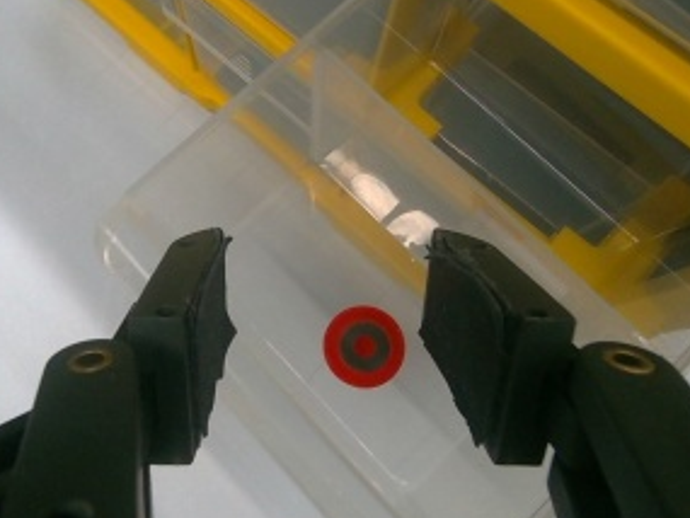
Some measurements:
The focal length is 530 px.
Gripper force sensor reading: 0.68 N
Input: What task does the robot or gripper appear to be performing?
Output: Possibly reaching into or handling a clear plastic drawer
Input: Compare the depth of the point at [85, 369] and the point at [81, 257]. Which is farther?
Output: point at [81, 257]
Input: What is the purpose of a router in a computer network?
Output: A router forwards data packets between different networks.
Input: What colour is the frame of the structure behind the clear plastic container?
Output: The frame is yellow.
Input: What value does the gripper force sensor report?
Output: The gripper force sensor reports 0.68 N.
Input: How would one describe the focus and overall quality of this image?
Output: Somewhat soft, with low resolution
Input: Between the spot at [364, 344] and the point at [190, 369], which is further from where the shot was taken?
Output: spot at [364, 344]
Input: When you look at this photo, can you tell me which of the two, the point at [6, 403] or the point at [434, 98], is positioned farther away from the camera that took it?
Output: point at [6, 403]
